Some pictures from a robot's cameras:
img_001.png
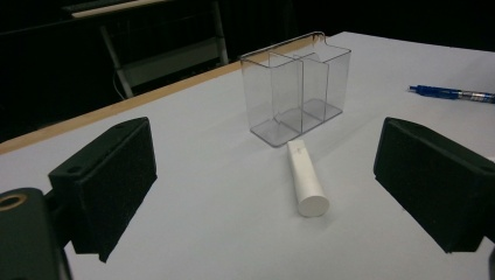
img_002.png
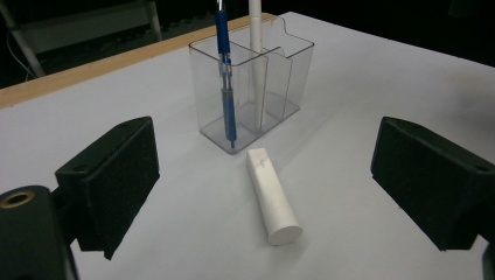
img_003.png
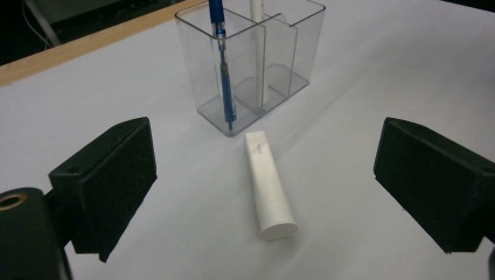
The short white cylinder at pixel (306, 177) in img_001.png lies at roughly 231 mm from the camera.
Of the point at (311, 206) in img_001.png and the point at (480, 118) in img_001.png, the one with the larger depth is the point at (480, 118) in img_001.png.
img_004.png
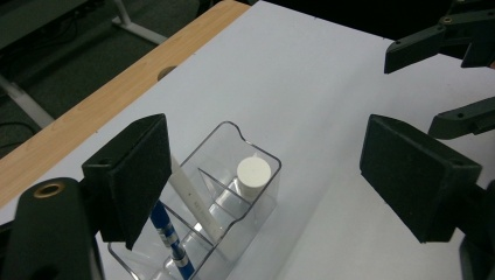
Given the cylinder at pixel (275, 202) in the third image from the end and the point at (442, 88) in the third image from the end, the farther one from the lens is the point at (442, 88) in the third image from the end.
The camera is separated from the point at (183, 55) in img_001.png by 1830 mm.
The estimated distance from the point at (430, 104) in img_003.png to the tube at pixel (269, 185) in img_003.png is 213 mm.
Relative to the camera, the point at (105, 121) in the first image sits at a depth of 425 mm.
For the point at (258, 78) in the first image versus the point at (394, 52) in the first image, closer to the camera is the point at (258, 78) in the first image.
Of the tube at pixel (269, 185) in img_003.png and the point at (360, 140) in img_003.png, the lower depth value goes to the tube at pixel (269, 185) in img_003.png.
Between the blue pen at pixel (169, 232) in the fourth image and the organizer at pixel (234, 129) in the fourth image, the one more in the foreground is the blue pen.
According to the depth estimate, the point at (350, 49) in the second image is 480 mm from the camera.
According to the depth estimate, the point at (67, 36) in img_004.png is 1707 mm from the camera.
